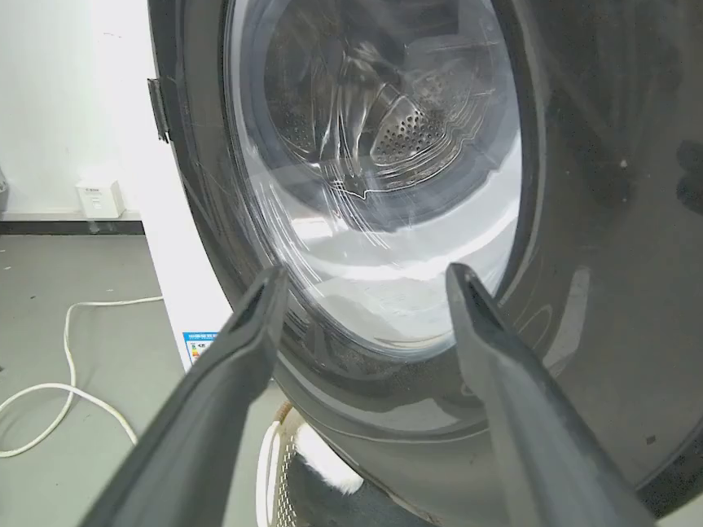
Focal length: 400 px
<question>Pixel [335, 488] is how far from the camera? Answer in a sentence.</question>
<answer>It's 0.448m away.</answer>
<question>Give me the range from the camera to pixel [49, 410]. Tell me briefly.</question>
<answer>Maybe 0.664m.</answer>
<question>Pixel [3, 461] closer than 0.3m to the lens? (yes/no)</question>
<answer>No.</answer>
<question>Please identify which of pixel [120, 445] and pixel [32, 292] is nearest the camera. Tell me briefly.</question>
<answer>Should be pixel [120, 445].</answer>
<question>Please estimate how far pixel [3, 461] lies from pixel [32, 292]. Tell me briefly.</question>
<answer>approx 0.461m</answer>
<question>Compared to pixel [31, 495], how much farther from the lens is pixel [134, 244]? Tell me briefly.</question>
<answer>0.545m, approximately.</answer>
